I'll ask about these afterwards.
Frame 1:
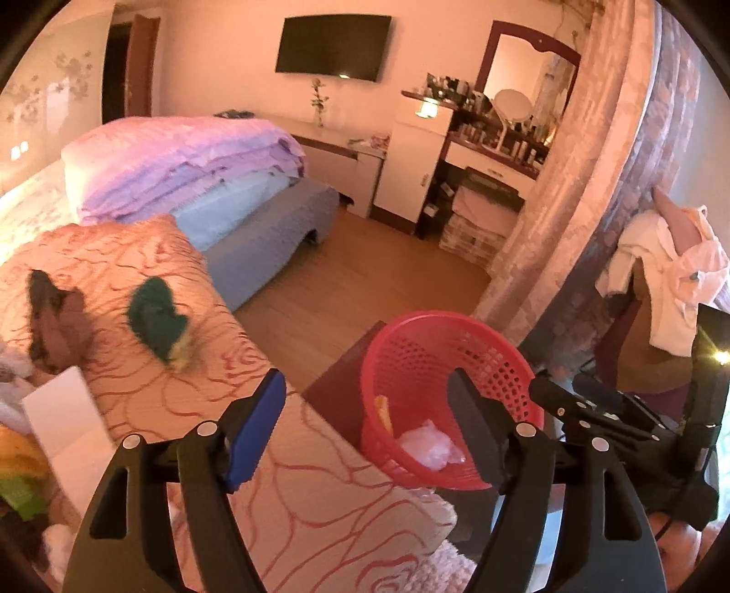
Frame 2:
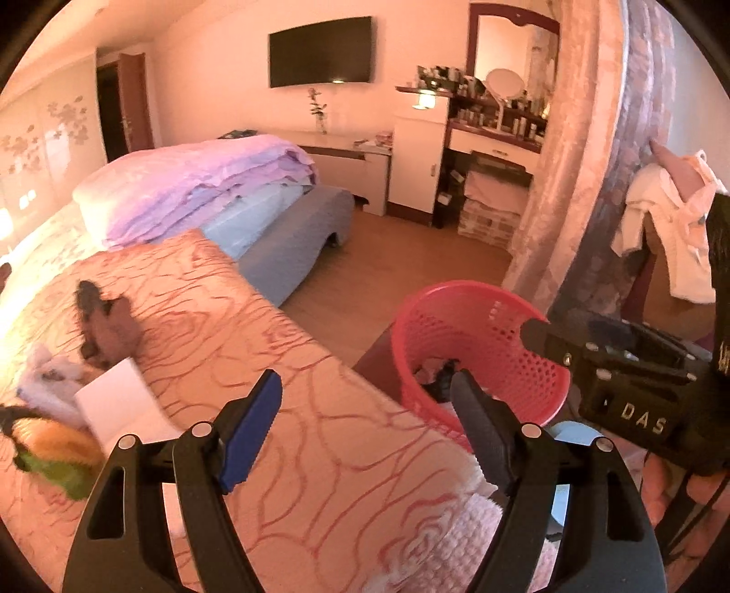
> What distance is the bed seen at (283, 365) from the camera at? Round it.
~0.2 m
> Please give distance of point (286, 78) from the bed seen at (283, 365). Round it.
~2.4 m
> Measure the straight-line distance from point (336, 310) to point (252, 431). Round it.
~1.0 m
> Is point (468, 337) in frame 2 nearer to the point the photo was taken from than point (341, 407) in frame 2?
no
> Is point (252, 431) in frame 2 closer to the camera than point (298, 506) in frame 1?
yes
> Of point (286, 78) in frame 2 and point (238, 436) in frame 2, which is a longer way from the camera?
point (286, 78) in frame 2
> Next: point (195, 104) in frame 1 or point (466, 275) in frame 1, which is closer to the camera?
point (466, 275) in frame 1
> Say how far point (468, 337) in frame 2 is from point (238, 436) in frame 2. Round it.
~0.4 m
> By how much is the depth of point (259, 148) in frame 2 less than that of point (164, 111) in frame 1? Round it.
1.6 m
